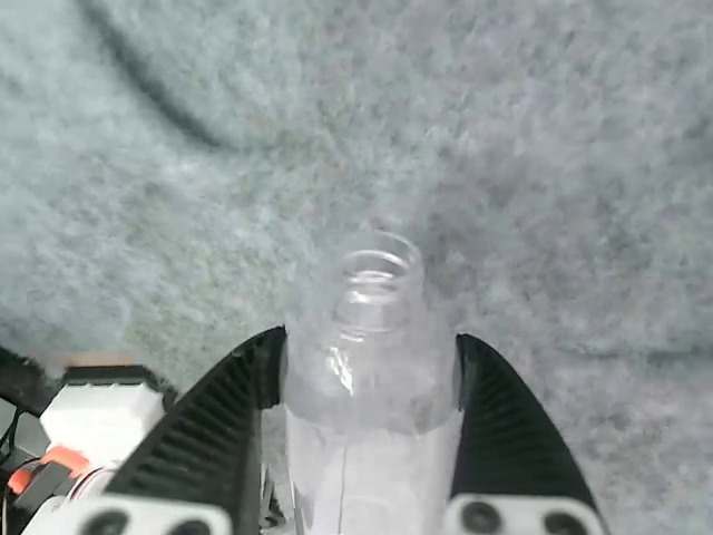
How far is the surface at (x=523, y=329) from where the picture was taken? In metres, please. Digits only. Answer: 0.141
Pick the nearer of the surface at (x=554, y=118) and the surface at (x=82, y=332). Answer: surface at (x=554, y=118)
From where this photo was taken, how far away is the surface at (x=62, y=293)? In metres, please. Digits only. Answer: 0.176
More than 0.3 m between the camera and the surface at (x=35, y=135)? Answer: No
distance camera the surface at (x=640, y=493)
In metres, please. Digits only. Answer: 0.172
